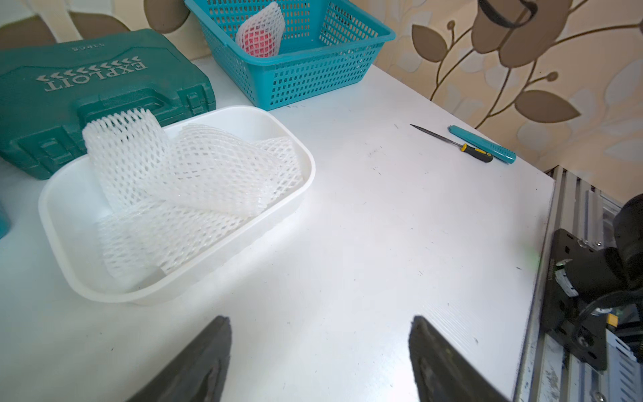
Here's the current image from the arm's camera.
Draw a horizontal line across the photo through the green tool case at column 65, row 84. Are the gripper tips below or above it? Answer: below
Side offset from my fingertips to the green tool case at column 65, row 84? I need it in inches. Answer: 12.8 in left
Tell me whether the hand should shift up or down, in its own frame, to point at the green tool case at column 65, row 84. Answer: up
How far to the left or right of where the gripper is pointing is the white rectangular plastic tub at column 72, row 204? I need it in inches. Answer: 9.6 in left
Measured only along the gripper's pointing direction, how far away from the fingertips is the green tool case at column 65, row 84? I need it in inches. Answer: 10.0 in
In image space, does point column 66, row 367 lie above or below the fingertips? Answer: below
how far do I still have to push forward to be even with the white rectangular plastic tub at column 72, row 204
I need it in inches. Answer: 5.2 in
